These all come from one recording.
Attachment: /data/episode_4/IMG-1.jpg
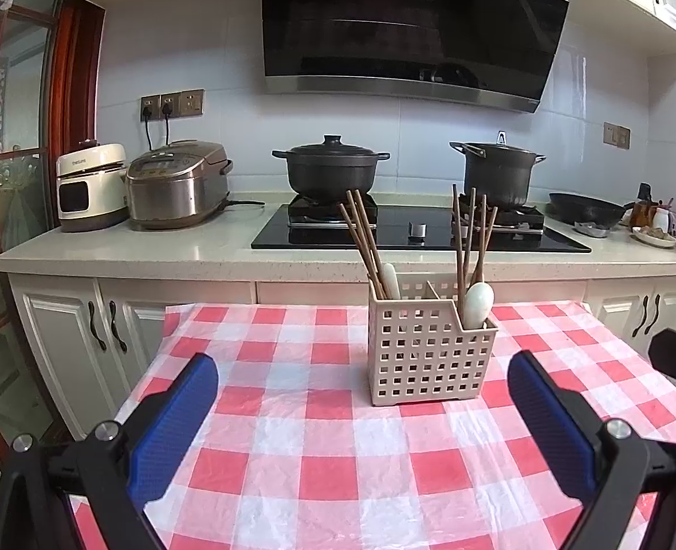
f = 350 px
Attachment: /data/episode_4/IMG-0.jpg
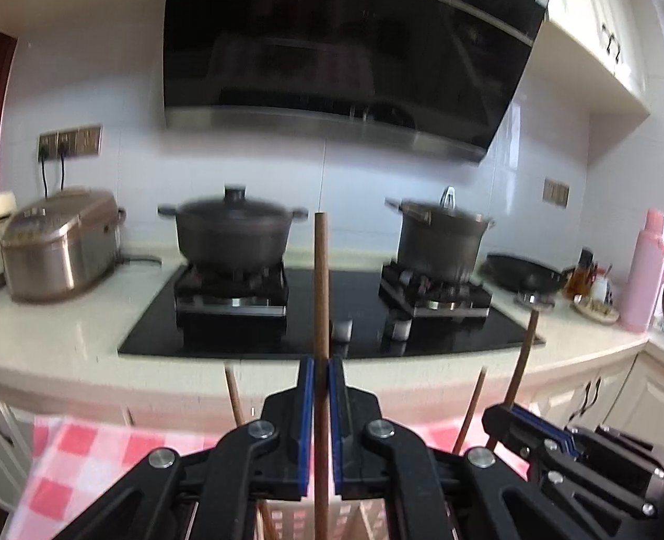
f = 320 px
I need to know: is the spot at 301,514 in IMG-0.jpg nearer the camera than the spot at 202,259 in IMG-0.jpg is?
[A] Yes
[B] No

A

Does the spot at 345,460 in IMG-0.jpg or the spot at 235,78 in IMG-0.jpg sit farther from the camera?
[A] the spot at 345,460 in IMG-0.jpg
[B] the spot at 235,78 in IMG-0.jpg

B

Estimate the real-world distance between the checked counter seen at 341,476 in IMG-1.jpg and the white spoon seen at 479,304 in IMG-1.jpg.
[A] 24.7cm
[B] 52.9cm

A

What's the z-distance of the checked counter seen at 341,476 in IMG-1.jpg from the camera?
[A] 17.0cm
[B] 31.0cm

B

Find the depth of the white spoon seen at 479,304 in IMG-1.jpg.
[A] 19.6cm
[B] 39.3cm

B

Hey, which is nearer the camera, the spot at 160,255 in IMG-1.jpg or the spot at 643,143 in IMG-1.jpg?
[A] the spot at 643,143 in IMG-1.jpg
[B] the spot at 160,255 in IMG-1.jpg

B

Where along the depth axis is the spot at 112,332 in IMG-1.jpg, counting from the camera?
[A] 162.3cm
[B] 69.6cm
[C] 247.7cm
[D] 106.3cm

B

